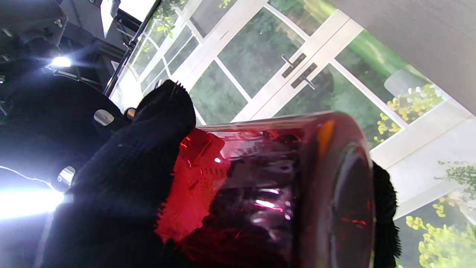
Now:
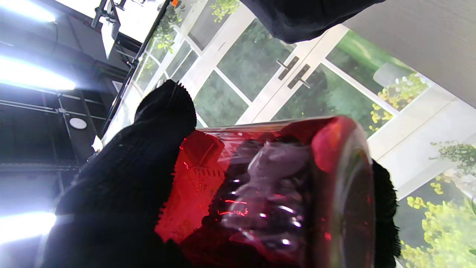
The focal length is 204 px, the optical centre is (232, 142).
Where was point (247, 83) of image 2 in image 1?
[248, 77]
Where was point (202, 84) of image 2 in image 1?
[201, 74]
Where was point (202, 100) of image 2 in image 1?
[199, 91]
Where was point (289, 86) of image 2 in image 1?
[293, 85]
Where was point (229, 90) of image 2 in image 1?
[228, 83]
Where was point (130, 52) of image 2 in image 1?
[131, 32]
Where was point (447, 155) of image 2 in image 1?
[454, 176]
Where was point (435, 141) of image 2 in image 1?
[443, 160]
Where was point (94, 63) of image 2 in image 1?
[93, 40]
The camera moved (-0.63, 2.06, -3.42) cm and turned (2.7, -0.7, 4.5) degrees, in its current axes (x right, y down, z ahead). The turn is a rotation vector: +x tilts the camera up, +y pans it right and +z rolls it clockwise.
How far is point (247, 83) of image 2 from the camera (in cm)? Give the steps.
Match in image 1: (248, 77)
Lens distortion: small
Without the rotation = (248, 77) rotated by (-2.7, 0.7, -4.5) degrees = (246, 86)
Shift in y = 86 - 83 = 3 px, too small to triangulate
Depth by eye ≈ 64.3 cm
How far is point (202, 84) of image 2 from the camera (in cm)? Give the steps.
Match in image 1: (201, 74)
Lens distortion: small
Without the rotation = (201, 74) rotated by (-2.7, 0.7, -4.5) degrees = (199, 87)
Shift in x = 199 - 202 = -3 px, too small to triangulate
Depth by eye ≈ 76.1 cm
